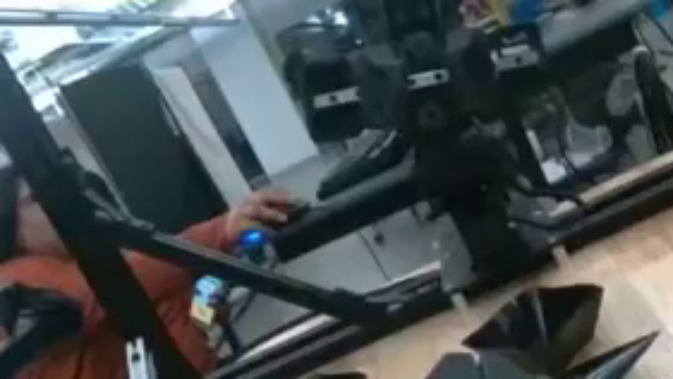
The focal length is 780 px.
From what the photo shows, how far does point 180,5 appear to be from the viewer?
4.67 m

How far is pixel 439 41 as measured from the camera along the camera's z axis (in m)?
0.61

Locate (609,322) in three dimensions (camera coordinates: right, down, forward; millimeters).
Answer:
(202, 98, 556)

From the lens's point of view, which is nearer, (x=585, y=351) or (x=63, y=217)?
(x=585, y=351)

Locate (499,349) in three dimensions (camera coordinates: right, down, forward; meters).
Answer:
(0.120, 0.117, 0.560)

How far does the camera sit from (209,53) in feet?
15.50

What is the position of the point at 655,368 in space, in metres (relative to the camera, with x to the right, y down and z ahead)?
(0.201, 0.112, 0.468)

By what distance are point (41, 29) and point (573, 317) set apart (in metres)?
4.54

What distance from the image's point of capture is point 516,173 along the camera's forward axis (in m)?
0.76

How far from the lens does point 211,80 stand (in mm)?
4756

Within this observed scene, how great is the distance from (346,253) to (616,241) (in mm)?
753

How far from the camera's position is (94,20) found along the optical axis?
15.206 ft

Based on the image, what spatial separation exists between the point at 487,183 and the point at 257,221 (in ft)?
2.38

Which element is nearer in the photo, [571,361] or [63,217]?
[571,361]

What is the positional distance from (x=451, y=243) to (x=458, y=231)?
0.02 m

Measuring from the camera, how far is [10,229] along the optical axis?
4.237ft

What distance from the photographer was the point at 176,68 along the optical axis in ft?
15.48

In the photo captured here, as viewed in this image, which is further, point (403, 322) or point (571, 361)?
point (403, 322)

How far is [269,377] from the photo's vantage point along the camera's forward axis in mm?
814

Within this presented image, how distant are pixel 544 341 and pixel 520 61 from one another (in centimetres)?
22.3

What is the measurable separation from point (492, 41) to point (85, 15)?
437.0 cm
